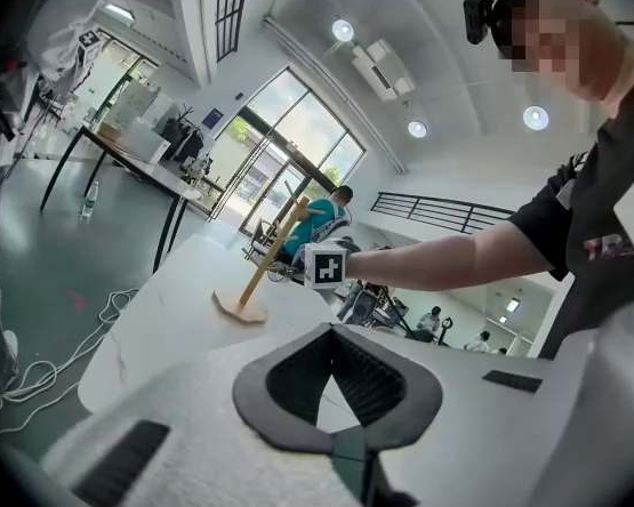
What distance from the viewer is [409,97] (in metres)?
3.114

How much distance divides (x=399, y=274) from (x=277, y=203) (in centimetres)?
465.9

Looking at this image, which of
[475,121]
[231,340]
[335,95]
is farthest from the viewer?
[335,95]

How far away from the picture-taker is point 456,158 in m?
3.472

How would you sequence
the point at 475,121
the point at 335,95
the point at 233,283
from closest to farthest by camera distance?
the point at 233,283
the point at 475,121
the point at 335,95

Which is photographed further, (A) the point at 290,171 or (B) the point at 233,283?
(A) the point at 290,171

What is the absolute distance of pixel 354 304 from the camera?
2.331 meters

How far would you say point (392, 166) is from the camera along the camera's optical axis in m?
5.173

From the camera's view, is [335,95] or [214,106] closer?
[214,106]

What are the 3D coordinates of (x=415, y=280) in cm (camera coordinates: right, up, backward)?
(17.4, -5.1, -28.0)

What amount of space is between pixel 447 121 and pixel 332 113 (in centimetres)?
317.4

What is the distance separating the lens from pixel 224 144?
3465 millimetres

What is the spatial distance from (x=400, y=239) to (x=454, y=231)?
1.675 meters

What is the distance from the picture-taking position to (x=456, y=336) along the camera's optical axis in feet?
12.549

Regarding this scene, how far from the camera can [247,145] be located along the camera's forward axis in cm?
368.8

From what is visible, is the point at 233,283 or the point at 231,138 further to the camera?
the point at 231,138

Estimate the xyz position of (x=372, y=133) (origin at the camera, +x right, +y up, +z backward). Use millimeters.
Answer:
(1599, 3531, -4202)

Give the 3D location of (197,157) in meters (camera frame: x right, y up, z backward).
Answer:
(-2.630, 2.011, -3.026)

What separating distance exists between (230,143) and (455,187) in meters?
5.676

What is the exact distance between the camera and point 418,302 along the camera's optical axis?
4.992 m

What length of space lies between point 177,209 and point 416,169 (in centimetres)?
641.7

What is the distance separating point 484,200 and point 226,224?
6196 mm

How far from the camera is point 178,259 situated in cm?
43.6
